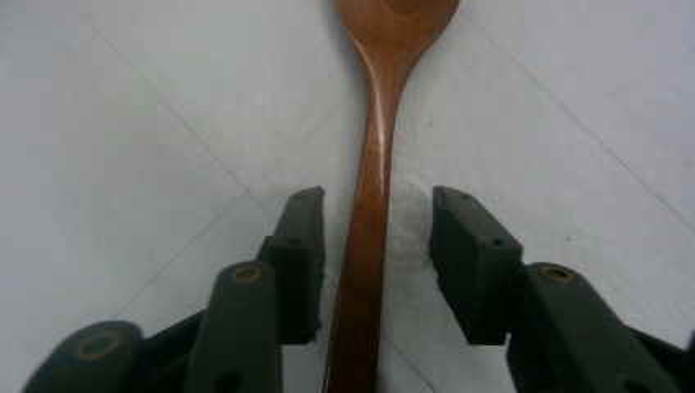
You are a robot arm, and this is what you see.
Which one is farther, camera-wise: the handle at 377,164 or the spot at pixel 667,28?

the spot at pixel 667,28

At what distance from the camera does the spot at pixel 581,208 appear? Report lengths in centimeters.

11.3 centimeters

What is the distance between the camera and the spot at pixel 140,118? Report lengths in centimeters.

11.6 centimeters

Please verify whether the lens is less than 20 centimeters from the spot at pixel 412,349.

yep

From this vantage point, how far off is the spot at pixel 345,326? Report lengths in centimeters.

8.8 centimeters

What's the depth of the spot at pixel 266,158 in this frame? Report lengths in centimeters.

11.5 centimeters

